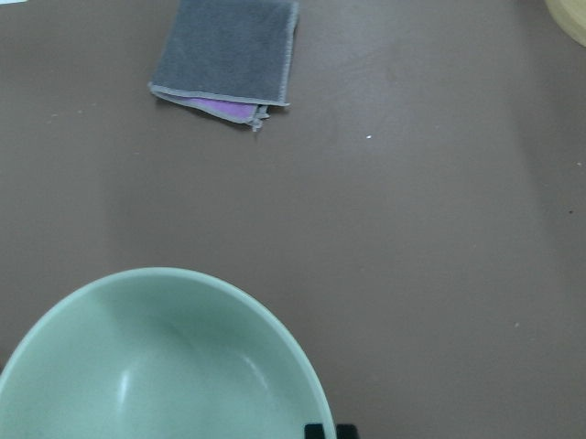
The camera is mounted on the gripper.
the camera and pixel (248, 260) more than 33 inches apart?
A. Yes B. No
B

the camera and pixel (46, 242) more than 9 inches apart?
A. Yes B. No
A

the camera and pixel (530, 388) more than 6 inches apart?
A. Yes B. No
A

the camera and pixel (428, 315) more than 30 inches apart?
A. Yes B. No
B

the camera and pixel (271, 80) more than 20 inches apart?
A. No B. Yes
A

